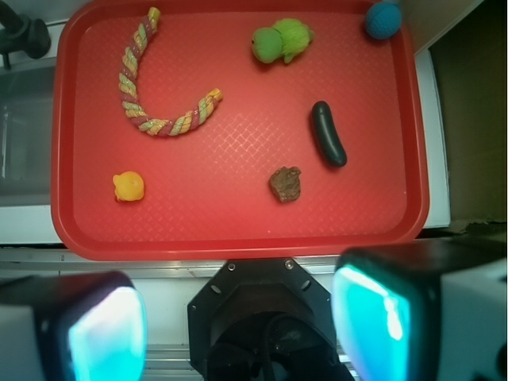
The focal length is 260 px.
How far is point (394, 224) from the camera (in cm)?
27.0
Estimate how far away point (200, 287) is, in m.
0.263
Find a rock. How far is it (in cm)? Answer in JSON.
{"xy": [285, 183], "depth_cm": 25.1}
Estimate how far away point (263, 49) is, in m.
0.251
